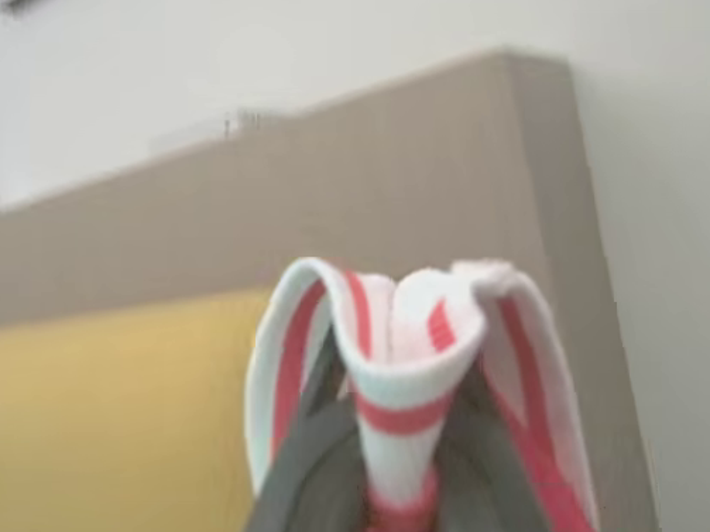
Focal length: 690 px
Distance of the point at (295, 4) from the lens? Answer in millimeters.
1223 millimeters

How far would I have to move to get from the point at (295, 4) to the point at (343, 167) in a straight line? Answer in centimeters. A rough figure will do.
48 centimeters

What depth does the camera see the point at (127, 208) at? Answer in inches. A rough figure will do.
45 inches

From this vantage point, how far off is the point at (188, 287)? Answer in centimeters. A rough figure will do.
109 centimeters

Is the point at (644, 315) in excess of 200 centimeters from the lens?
no

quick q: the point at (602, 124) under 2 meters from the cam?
yes

